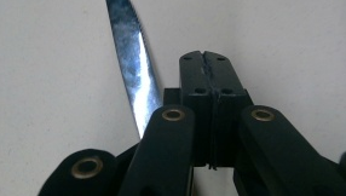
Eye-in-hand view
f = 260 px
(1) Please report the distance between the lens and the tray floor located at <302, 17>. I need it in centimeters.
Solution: Somewhere near 11.2 centimeters.
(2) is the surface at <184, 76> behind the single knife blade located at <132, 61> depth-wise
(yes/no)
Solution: no
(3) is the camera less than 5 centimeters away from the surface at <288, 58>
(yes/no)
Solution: no
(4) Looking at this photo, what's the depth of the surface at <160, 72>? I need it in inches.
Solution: 4.8 inches.
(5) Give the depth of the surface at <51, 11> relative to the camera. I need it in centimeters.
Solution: Approximately 15.3 centimeters.
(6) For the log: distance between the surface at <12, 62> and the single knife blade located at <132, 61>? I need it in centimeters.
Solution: Estimated: 7.3 centimeters.
